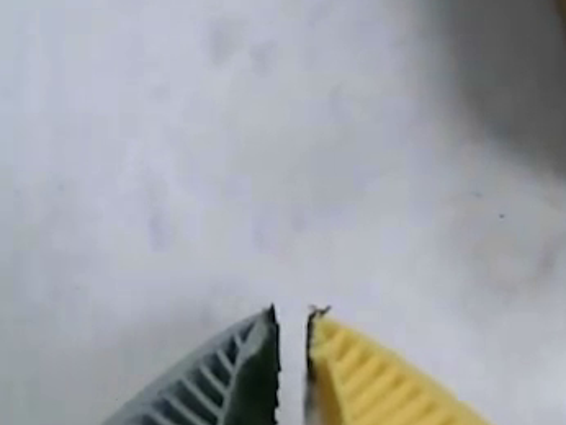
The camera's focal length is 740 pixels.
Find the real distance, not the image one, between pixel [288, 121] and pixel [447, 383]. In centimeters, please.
7.5
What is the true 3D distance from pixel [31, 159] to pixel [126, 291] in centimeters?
5.0
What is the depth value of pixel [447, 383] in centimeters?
15.4
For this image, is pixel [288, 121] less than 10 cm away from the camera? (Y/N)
N
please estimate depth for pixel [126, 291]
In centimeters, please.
18.1
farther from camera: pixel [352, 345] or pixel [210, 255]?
pixel [210, 255]
